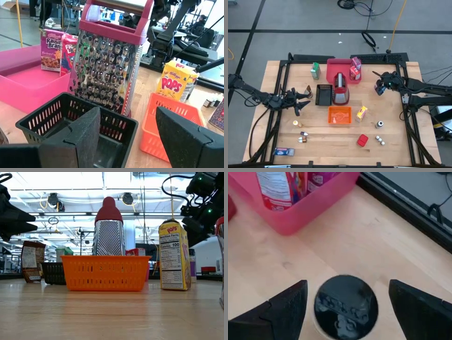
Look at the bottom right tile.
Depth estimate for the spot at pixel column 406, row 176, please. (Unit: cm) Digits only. 166.6
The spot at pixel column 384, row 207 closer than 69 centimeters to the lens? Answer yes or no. Yes
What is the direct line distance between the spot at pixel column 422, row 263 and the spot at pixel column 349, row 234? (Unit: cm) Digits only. 12.3
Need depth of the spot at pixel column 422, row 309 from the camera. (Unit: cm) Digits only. 7.4
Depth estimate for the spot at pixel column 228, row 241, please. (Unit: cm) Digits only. 23.3
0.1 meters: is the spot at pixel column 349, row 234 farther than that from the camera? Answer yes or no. Yes
